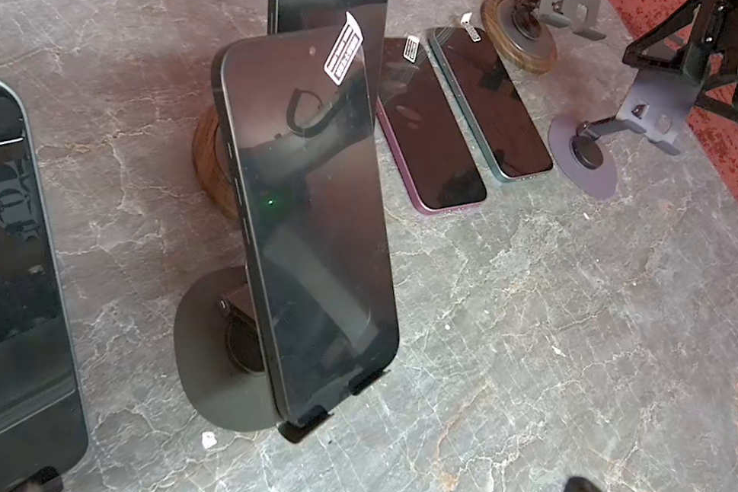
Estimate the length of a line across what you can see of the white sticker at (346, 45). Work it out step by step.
Actual span ~ 2.5 cm
Opposite edges: (332, 78), (356, 23)
Span in pixels = sqrt((356 - 332)**2 + (78 - 23)**2) = 60 px
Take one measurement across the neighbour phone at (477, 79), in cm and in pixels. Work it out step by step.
Actual span ~ 14.5 cm
Opposite edges: (450, 27), (528, 175)
Span in pixels = sqrt((528 - 450)**2 + (175 - 27)**2) = 167 px
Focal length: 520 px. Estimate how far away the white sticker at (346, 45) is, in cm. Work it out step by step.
Distance = focal length * actual span / span in pixels = 520 * 2.5 / 60 = 21.7 cm
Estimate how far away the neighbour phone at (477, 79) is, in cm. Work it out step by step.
Distance = focal length * actual span / span in pixels = 520 * 14.5 / 167 = 45.1 cm
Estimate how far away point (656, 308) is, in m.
0.438
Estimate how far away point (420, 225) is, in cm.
36.6
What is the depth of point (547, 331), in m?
0.373
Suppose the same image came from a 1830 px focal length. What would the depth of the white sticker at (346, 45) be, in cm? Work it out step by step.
Distance = focal length * actual span / span in pixels = 1830 * 2.5 / 60 = 76.2 cm
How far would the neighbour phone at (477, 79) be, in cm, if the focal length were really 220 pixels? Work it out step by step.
Distance = focal length * actual span / span in pixels = 220 * 14.5 / 167 = 19.1 cm
